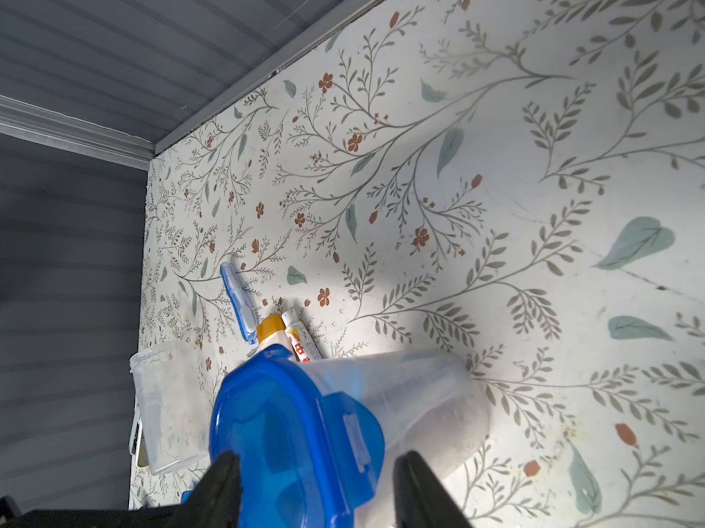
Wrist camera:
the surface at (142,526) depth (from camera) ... 13.6 centimeters
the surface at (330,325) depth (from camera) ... 31.9 centimeters
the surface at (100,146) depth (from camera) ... 64.2 centimeters
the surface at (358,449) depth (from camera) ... 11.5 centimeters
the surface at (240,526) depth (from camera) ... 12.6 centimeters
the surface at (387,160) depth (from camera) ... 29.1 centimeters
